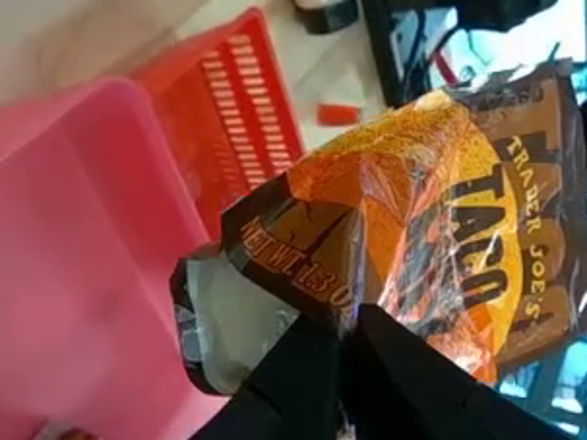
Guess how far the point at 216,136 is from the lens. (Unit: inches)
The point at 216,136 sits about 17.0 inches away.

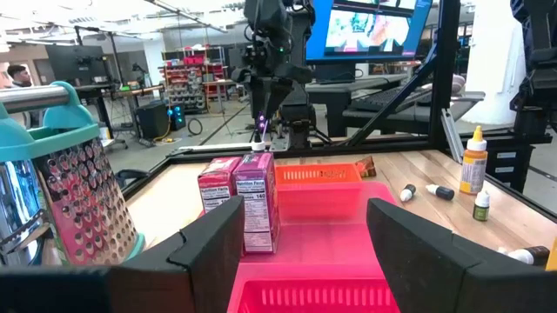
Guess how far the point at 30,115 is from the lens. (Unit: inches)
The point at 30,115 sits about 13.5 inches away.

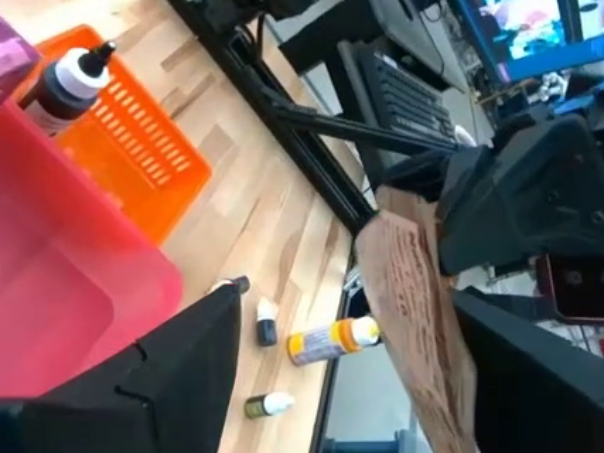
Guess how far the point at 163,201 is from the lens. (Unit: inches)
The point at 163,201 sits about 15.5 inches away.

